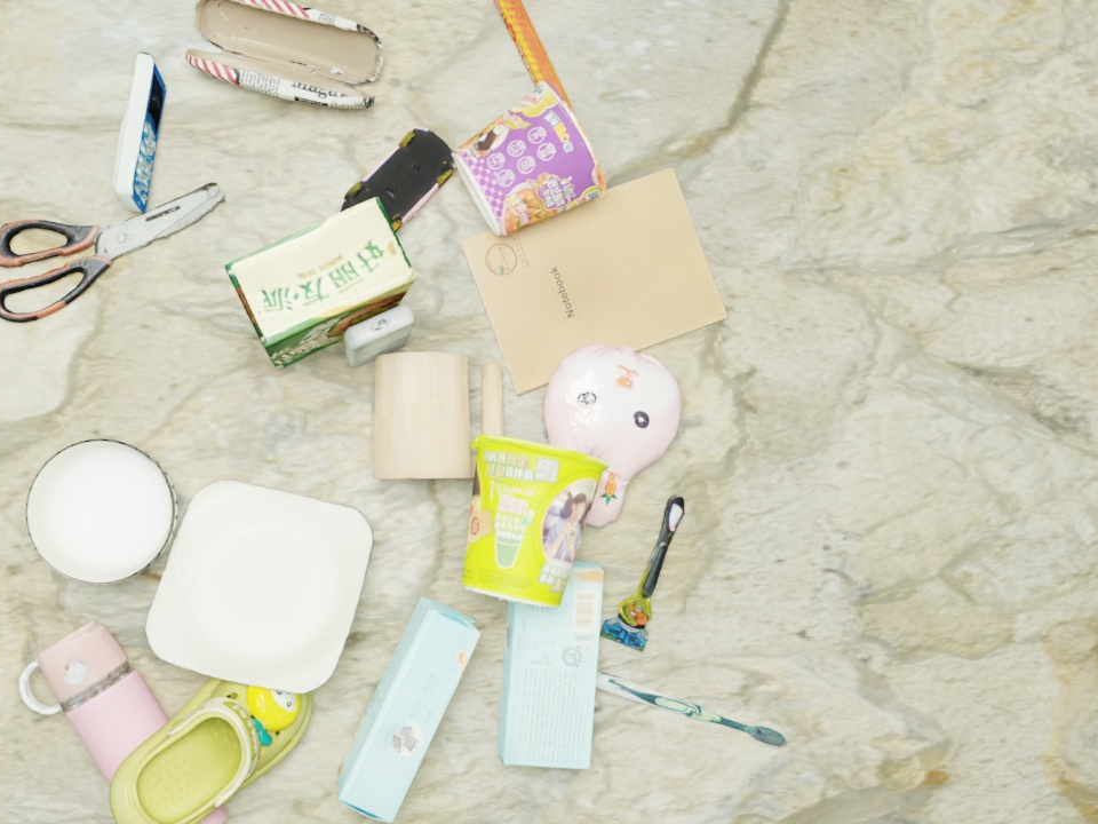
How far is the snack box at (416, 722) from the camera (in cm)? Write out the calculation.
Edges: (453, 609), (358, 812)
Actual span ≈ 18.7 cm
Apparent span = √((453 − 358)² + (812 − 609)²) = 224 px
Focal length ≈ 1050 px
Depth = focal length × actual span ÷ apparent span = 1050 × 18.7 ÷ 224 = 87.7 cm
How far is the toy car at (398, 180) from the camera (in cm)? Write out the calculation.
Edges: (342, 211), (428, 129)
Actual span ≈ 10.3 cm
Apparent span = √((428 − 342)² + (211 − 129)²) = 119 px
Depth = focal length × actual span ÷ apparent span = 1050 × 10.3 ÷ 119 = 90.9 cm
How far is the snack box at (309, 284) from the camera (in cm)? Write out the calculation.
Edges: (249, 316), (401, 244)
Actual span ≈ 12.9 cm
Apparent span = √((401 − 249)² + (316 − 244)²) = 168 px
Depth = focal length × actual span ÷ apparent span = 1050 × 12.9 ÷ 168 = 80.6 cm
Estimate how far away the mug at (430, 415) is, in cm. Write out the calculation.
Edges: (373, 415), (503, 415)
Actual span ≈ 11.1 cm
Apparent span = 503 − 373 = 130 px
Depth = focal length × actual span ÷ apparent span = 1050 × 11.1 ÷ 130 = 89.7 cm
